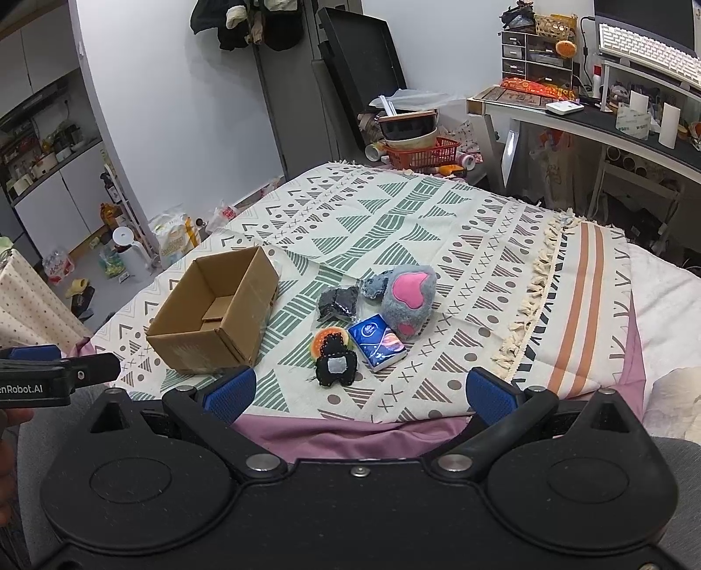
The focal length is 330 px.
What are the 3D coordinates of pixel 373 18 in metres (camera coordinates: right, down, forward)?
(0.051, -1.014, 0.918)

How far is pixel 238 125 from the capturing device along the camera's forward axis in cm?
157.3

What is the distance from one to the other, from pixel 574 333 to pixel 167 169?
1723 mm

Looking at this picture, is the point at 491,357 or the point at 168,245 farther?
the point at 168,245

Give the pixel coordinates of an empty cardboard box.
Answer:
(215,319)

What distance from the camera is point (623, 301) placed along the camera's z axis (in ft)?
1.32

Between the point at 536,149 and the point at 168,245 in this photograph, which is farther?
the point at 168,245

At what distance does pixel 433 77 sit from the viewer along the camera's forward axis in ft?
3.38

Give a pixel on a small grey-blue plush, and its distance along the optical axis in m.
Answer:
(375, 285), 0.499 m

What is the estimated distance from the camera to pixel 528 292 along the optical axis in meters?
0.49

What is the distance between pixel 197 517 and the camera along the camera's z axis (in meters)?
0.04

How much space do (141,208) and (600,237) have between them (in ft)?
5.89

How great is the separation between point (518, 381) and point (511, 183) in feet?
2.83

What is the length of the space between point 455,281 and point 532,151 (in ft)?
2.32

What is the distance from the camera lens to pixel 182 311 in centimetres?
51.1

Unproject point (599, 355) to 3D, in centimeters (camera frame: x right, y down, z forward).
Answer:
(32.2, 9.0, 34.7)

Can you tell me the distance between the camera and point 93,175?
180.9cm

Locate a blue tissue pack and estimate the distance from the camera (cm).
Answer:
[376, 342], 43.3 cm

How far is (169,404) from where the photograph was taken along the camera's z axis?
0.239 ft

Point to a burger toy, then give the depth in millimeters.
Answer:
[322, 342], 435 millimeters

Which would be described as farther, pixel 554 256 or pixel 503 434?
pixel 554 256
